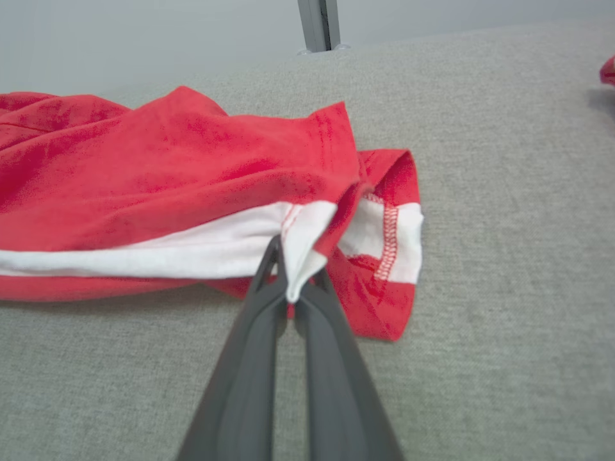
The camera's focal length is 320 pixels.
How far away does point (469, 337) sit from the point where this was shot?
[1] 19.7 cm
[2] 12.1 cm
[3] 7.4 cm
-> [2]
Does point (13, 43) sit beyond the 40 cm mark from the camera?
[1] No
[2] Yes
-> [2]
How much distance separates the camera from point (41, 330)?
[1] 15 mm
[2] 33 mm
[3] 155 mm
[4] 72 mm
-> [3]
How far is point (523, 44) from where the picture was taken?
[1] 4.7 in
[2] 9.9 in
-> [2]
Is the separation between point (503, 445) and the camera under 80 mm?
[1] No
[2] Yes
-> [1]
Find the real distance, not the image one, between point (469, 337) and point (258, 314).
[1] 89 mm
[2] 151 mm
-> [1]
